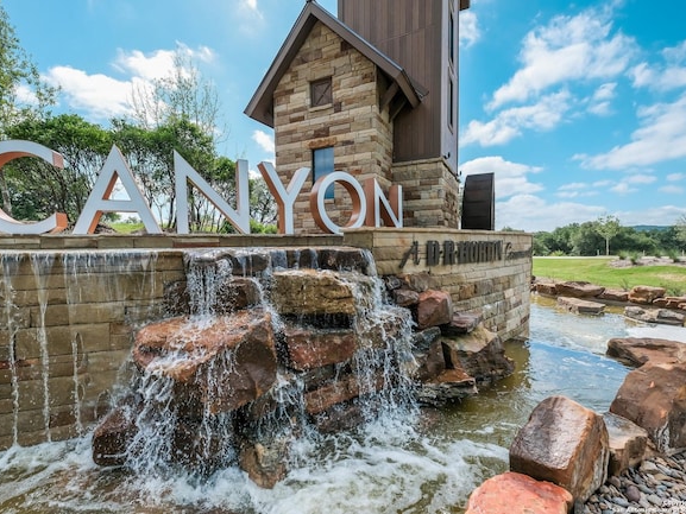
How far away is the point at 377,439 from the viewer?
12.4ft

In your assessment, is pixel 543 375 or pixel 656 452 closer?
pixel 656 452

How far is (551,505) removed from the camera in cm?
229

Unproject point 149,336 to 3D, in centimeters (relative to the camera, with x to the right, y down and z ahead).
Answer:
(-219, 90, 338)

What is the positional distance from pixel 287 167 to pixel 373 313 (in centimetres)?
816

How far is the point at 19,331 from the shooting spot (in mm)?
3440

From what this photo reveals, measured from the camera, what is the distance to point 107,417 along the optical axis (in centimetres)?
340

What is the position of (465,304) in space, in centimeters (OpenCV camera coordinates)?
(276, 108, 703)

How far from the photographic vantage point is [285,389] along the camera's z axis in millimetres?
3472

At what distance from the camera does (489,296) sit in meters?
7.86

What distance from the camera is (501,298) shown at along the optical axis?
8.34 metres

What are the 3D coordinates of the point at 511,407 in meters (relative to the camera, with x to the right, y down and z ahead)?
(2.54, 2.28, 4.71)

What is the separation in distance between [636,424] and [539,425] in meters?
1.66

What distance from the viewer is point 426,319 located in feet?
16.3

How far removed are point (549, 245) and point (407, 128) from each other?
183 ft

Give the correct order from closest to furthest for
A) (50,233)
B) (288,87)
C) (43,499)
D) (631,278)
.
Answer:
1. (43,499)
2. (50,233)
3. (288,87)
4. (631,278)

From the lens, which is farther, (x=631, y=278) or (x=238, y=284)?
(x=631, y=278)

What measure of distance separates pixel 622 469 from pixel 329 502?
2845mm

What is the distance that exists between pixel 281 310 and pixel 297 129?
8.75m

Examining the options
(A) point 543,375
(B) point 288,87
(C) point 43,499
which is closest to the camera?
(C) point 43,499

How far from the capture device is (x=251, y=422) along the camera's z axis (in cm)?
326

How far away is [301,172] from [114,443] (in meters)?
5.64

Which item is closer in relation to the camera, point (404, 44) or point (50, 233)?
point (50, 233)
